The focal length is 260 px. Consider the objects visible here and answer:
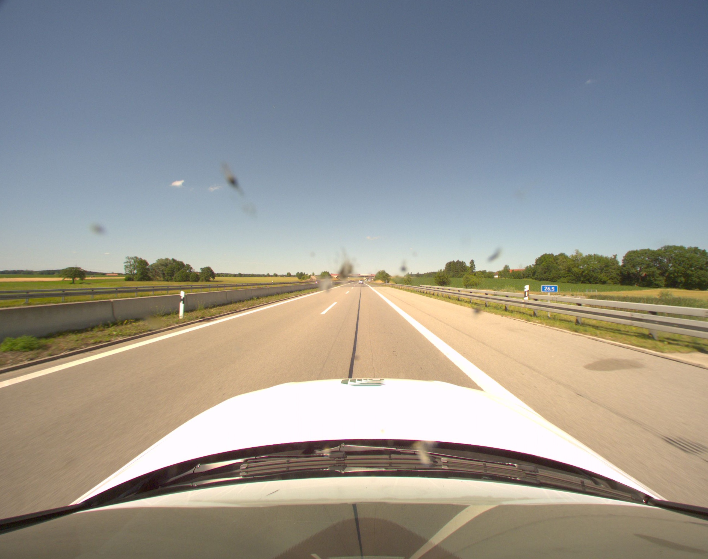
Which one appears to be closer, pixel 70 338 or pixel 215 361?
pixel 215 361

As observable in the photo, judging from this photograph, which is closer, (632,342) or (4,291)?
(632,342)

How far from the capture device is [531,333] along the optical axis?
7.21 meters

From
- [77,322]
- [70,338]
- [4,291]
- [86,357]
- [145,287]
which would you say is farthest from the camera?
[145,287]

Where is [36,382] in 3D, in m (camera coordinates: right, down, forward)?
(-5.04, 1.61, 4.13)

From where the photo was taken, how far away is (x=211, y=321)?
10.1 metres

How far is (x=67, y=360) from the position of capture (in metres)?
5.21

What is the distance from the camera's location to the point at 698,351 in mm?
5067

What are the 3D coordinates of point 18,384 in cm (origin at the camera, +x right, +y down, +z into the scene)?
(-514, 159, 400)

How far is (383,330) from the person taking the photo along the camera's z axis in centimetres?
785

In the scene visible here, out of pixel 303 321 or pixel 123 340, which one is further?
pixel 303 321

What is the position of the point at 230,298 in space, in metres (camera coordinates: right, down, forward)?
(-7.68, 1.21, 15.90)

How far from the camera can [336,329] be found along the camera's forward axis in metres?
8.05

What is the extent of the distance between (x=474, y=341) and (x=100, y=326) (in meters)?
10.4

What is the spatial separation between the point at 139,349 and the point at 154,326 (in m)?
2.83

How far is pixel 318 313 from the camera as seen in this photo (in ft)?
39.4

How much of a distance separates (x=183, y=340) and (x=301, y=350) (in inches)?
138

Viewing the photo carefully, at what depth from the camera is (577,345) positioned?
5.88 metres

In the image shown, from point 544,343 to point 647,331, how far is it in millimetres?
3135

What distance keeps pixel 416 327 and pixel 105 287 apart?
87.7 feet

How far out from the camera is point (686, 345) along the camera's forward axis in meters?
5.25

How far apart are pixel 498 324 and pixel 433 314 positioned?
2960mm

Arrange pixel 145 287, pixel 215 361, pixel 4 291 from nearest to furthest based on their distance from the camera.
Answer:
pixel 215 361, pixel 4 291, pixel 145 287
